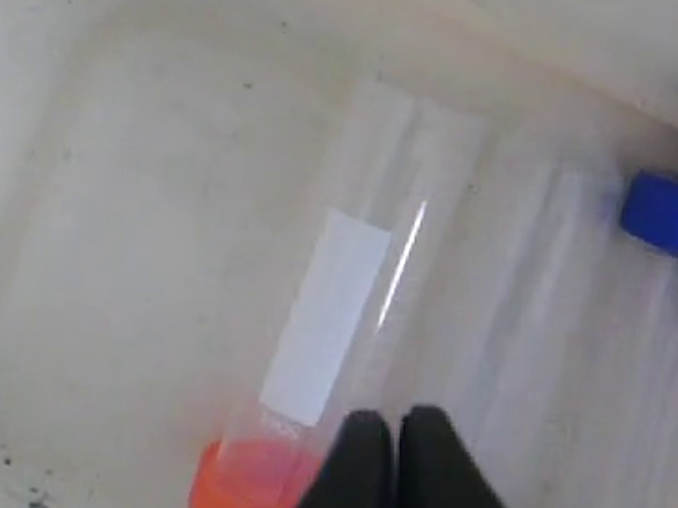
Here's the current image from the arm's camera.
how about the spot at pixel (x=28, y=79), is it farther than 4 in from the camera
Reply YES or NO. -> YES
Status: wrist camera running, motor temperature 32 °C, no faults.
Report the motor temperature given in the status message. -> 32 °C
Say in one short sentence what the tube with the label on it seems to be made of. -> It seems to be made of clear plastic or glass.
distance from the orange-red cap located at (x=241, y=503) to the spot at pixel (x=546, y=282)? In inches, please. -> Roughly 3.3 in in a straight line.
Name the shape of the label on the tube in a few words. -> A long, narrow rectangle.
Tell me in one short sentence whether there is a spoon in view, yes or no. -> No, there is no spoon in view.
